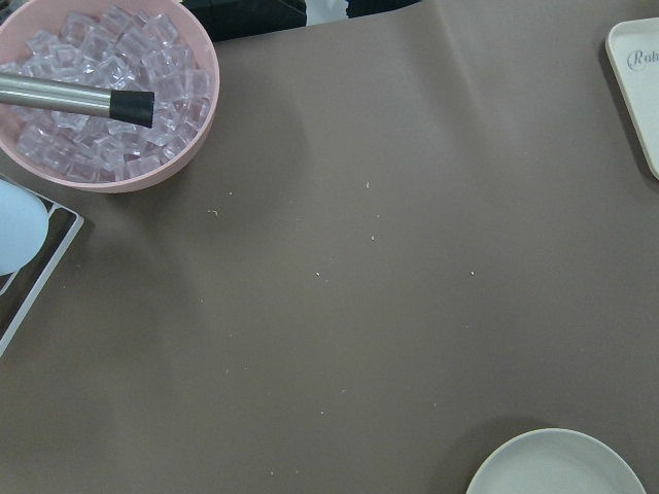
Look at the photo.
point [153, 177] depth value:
0.404 m.
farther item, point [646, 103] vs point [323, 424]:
Point [646, 103].
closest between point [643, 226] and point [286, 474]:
Point [286, 474].
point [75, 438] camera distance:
0.435 m.
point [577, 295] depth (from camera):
0.520 m.
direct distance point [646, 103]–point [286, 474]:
0.592 m.
